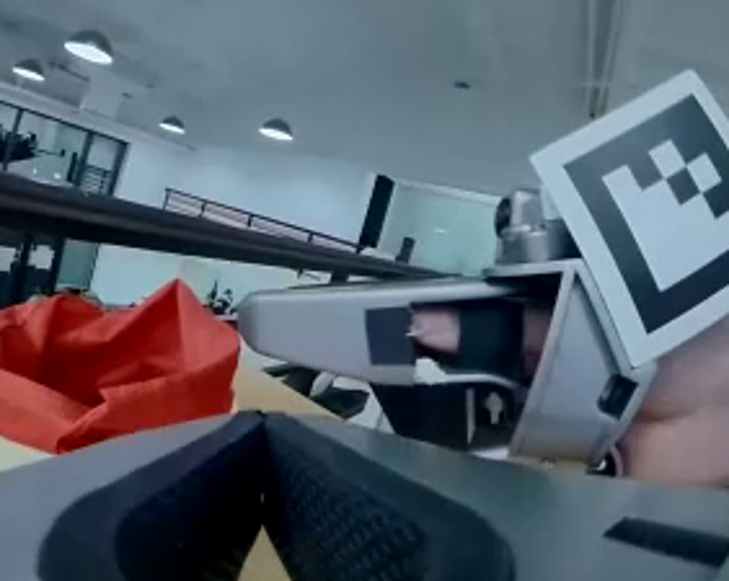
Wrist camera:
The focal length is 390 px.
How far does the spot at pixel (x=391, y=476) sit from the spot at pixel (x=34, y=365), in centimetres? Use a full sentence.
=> The distance of the spot at pixel (x=34, y=365) from the spot at pixel (x=391, y=476) is about 25.6 cm.
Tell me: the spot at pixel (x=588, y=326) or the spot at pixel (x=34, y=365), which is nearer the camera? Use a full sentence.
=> In the comparison between the spot at pixel (x=588, y=326) and the spot at pixel (x=34, y=365), the closer to the camera is the spot at pixel (x=588, y=326).
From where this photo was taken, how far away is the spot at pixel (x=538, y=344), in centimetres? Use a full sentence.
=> The spot at pixel (x=538, y=344) lies at roughly 12.0 cm from the camera.
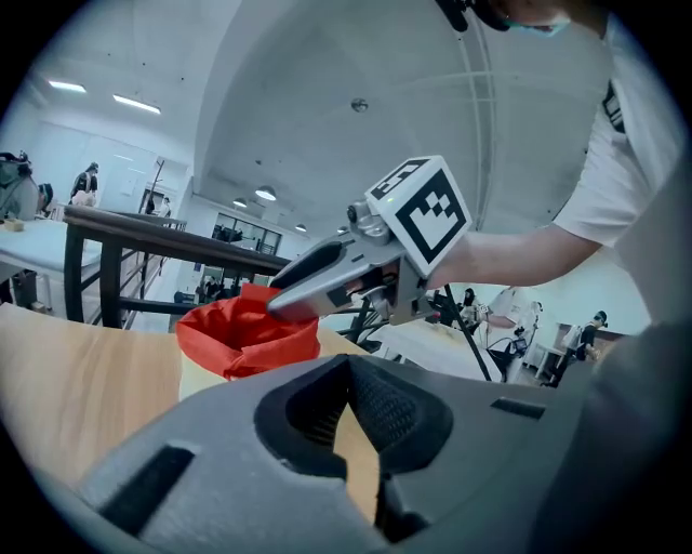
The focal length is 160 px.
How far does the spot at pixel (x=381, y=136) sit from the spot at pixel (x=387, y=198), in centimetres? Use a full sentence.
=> The distance of the spot at pixel (x=387, y=198) from the spot at pixel (x=381, y=136) is about 328.5 cm.
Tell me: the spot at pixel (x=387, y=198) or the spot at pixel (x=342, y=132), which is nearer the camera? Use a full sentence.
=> In the comparison between the spot at pixel (x=387, y=198) and the spot at pixel (x=342, y=132), the closer to the camera is the spot at pixel (x=387, y=198).
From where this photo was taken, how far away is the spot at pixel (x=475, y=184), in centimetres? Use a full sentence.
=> The spot at pixel (x=475, y=184) lies at roughly 253.8 cm from the camera.
